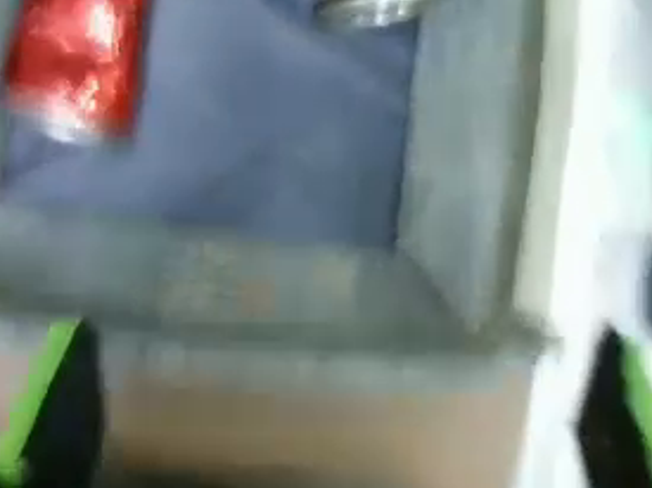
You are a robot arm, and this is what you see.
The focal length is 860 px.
Input: What distance separates pixel x=238, y=188 from the basket at x=231, y=283? (Unit: cm)
Output: Close to 4.0 centimetres.
Input: the depth at the basket at x=231, y=283? (Unit: cm)
Output: About 31.9 centimetres.
Input: Guess how far pixel x=91, y=294 is from the lens. (Unit: cm)
Output: Depth: 29.7 centimetres.
Input: how far between pixel x=439, y=27 and pixel x=141, y=238
(Unit: cm)
Output: It comes to 14.8 centimetres.
Input: How far is pixel x=439, y=27 from where the picture was taken? (Unit: cm)
Output: 34.5 centimetres from the camera.
Input: How far is pixel x=129, y=453 from me, looking through this camera? (Unit: cm)
Output: Close to 33.5 centimetres.
Input: I'd like to know the distance between pixel x=563, y=197 and pixel x=129, y=453. (Unit: cm)
Output: 19.5 centimetres
